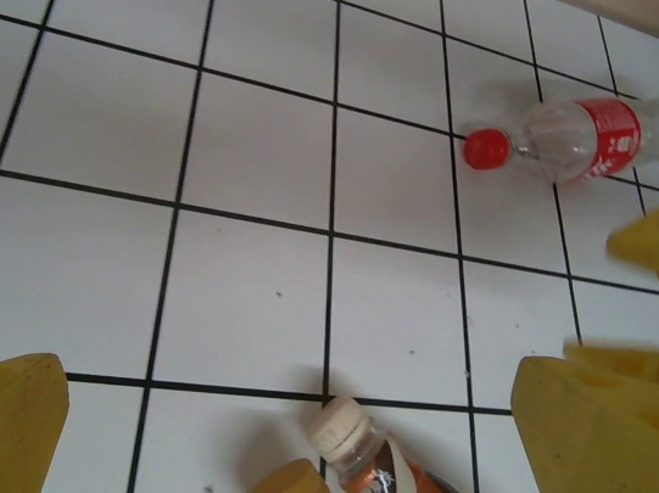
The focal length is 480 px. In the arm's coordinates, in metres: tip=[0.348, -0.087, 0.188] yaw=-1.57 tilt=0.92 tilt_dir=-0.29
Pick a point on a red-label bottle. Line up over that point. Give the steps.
Red-label bottle: pixel (580, 141)
Going straight down, the gripper lands at: (167, 397)
Gap right in the picture ≈ 0.276 m
Gap up in the picture ≈ 0.176 m
Picture right, in the arm's axes = (cos(yaw), sin(yaw)) = (cos(-1.57), sin(-1.57)) = (0.001, -1.000)
Picture up, in the arm's axes = (-sin(yaw), cos(yaw)) = (1.000, 0.001)
Move = gap right * picture right + gap up * picture up = 0.276 * (0.001, -1.000) + 0.176 * (1.000, 0.001) = (0.176, -0.276) m
Target = tip + move = (0.348, -0.087) + (0.176, -0.276) = (0.524, -0.363) m
Length of the move = sqrt(0.176^2 + (-0.276)^2) = 0.327 m
Lined up before moving (within 0.02 m)? 0.327 >= 0.02, so no
